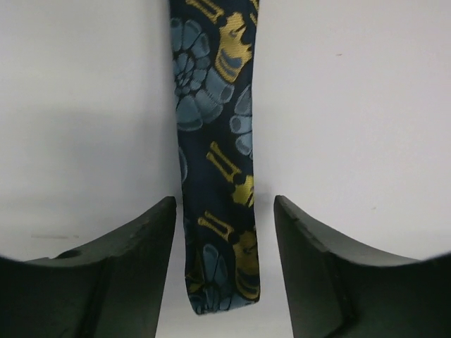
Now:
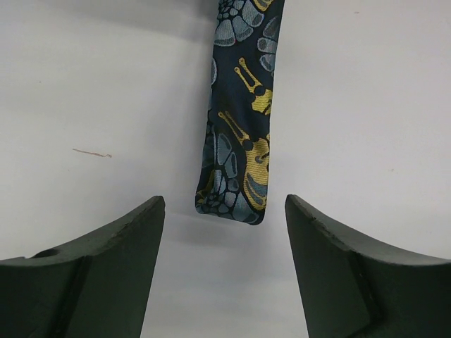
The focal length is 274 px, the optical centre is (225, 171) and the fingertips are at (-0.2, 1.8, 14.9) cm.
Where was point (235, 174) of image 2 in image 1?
[226, 278]
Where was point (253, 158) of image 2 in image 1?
[241, 250]
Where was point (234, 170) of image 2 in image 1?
[224, 274]
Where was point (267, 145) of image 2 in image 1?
[254, 236]
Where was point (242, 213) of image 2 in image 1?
[238, 306]
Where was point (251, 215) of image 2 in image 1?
[247, 304]
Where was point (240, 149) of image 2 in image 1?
[226, 247]
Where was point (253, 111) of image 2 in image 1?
[235, 203]
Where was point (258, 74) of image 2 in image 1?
[235, 160]
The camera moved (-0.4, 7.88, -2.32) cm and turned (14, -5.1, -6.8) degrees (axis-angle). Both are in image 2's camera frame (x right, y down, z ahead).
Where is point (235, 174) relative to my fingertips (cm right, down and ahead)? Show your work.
Same point in image 1: (226, 278)
Lens distortion: small
Without the rotation = (226, 278) rotated by (-14, 5.1, 6.8) degrees = (233, 366)
Disparity in y = 366 - 174 = 192 px
Pixels from centre = 366 - 171 = 195 px
Depth = (focal length * move down - pixels from centre * move ahead) / disparity = (274 * 7.88 - 195 * (-2.32)) / 192 = (2159.12 - (-452.4)) / 192 = 2611.52 / 192 = 13.6 cm
Right of the camera = (x - centre x) * depth / focal length = (235 - 225) * 13.6 / 274 = 0.5 cm
Down from the camera = (y - centre y) * depth / focal length = (174 - 171) * 13.6 / 274 = 0.1 cm
From the fingertips = (right, down, depth) - fingertips = (0.5, 0.1, 13.6) - (-0.2, 1.8, 14.9) = (0.7, -1.7, -1.3) cm
Would closing now pinch that exact spot? no
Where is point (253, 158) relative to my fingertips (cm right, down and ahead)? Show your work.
Same point in image 1: (241, 250)
Lens distortion: small
Without the rotation = (241, 250) rotated by (-14, 5.1, 6.8) degrees = (254, 334)
Disparity in y = 334 - 158 = 176 px
Pixels from centre = 334 - 171 = 163 px
Depth = (focal length * move down - pixels from centre * move ahead) / disparity = (274 * 7.88 - 163 * (-2.32)) / 176 = (2159.12 - (-378.16)) / 176 = 2537.28 / 176 = 14.4 cm
Right of the camera = (x - centre x) * depth / focal length = (253 - 225) * 14.4 / 274 = 1.5 cm
Down from the camera = (y - centre y) * depth / focal length = (158 - 171) * 14.4 / 274 = -0.7 cm
From the fingertips = (right, down, depth) - fingertips = (1.5, -0.7, 14.4) - (-0.2, 1.8, 14.9) = (1.7, -2.5, -0.5) cm
Would closing now pinch that exact spot? no
